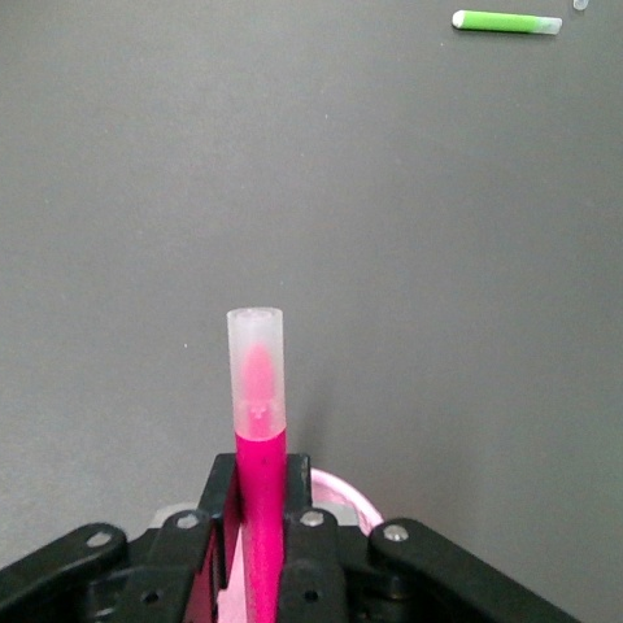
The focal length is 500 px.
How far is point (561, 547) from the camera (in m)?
0.32
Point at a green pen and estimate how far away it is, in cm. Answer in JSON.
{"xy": [466, 20], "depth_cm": 51.1}
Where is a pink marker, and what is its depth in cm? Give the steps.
Pixel: (256, 330)
Opposite edges: (238, 466), (285, 464)
Size in the image = √((285 - 238)² + (466 - 464)²) = 47 px
Physical size ≈ 1.4 cm
Distance from the camera = focal length × physical size / size in the image = 500 × 1.4 / 47 = 14.9 cm
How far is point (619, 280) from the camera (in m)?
0.42
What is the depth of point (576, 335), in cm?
38.9
